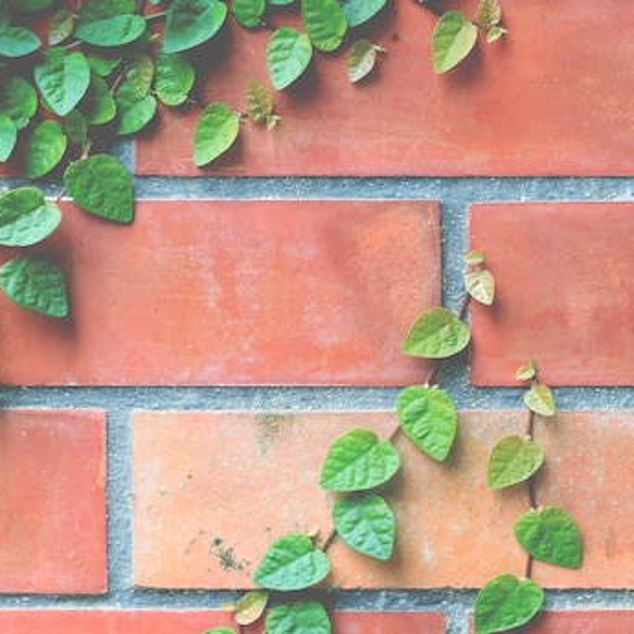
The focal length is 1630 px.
1. Could you tell me the width of the small green leaf at x=359, y=462?
Looks like 2.1 cm.
